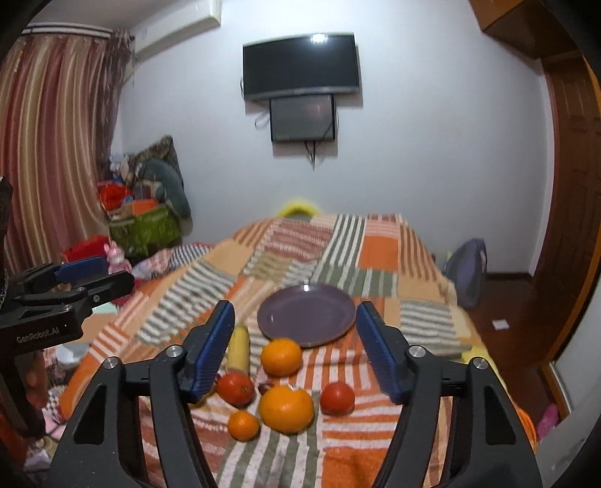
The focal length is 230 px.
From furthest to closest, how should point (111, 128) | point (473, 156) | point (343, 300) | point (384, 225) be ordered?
point (111, 128) → point (473, 156) → point (384, 225) → point (343, 300)

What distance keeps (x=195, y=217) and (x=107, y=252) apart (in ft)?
3.041

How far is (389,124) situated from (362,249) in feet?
3.278

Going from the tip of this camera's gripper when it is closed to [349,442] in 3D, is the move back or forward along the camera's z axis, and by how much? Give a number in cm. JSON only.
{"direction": "forward", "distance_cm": 6.6}

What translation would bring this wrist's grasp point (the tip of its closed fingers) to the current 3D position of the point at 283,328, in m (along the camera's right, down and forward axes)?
(-0.021, 0.110, 0.282)

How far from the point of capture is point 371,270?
580 mm

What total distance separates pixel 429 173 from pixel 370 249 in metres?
0.988

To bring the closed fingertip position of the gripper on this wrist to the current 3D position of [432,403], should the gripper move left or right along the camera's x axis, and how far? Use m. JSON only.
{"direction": "right", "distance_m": 0.040}

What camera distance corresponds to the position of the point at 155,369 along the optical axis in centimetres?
6.2

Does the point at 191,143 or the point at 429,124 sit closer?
the point at 429,124

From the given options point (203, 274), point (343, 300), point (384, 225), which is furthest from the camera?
point (384, 225)

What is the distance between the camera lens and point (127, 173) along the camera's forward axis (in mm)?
1402

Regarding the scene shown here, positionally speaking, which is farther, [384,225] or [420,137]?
[420,137]

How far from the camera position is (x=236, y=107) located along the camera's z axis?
4.340ft

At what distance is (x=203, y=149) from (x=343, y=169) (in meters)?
0.990

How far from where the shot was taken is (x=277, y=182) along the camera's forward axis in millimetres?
1482

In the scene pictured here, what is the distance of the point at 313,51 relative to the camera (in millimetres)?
1024

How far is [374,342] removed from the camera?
87 millimetres

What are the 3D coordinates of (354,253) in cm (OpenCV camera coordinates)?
(17.4, 1.3, 65.8)

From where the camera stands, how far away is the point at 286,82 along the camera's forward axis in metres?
1.139

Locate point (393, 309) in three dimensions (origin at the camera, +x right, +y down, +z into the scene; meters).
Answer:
(0.204, 0.124, 0.434)

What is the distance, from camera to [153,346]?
356 mm

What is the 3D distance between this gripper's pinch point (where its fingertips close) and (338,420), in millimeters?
206

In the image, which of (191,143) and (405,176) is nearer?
(405,176)

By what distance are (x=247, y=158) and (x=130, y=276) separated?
1462 millimetres

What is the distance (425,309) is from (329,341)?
22.5 cm

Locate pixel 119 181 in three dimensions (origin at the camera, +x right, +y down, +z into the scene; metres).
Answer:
(-1.409, -0.547, 1.433)
